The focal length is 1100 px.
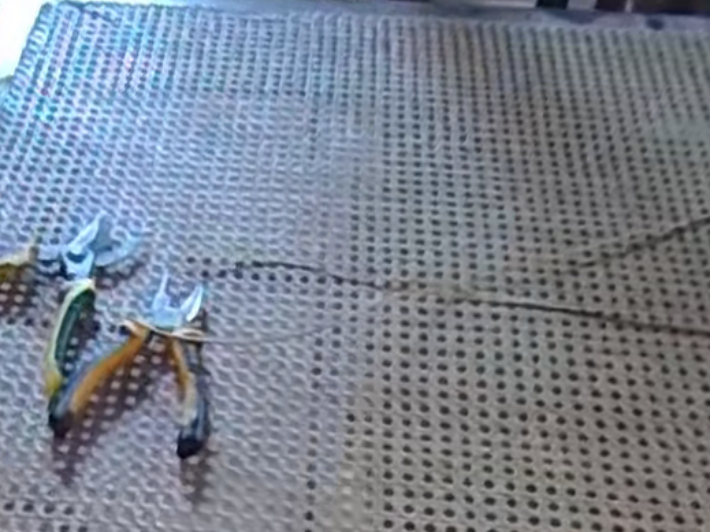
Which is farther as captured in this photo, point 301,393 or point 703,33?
point 703,33

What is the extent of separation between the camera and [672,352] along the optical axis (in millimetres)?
815

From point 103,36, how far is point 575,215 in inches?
19.11

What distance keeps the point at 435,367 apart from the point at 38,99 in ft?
1.522

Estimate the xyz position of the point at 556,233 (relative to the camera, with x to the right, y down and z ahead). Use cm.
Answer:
(15.2, -2.4, 89.9)

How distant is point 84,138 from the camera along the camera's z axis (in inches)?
37.56

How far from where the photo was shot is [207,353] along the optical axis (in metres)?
0.755

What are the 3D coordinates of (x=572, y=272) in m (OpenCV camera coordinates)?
(0.159, 0.007, 0.868)

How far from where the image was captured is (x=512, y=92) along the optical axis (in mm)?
1059

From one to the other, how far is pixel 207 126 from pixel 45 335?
0.295 meters

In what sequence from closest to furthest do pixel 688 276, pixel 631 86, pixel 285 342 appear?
pixel 285 342 → pixel 688 276 → pixel 631 86

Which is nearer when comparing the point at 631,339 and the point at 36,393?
the point at 36,393

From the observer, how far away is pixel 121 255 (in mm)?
824

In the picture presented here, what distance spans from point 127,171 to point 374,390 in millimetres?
310

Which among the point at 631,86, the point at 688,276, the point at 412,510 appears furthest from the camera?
the point at 631,86

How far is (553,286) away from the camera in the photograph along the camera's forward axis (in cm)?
85.3

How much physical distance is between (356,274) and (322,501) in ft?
0.685

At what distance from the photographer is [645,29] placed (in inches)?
43.45

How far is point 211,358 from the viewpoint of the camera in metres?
0.756

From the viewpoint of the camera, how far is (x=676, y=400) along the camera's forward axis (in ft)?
2.567

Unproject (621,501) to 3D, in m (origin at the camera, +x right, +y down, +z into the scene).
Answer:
(0.162, 0.147, 0.715)

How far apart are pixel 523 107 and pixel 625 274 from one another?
235 mm

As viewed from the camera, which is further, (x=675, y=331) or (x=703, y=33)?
(x=703, y=33)
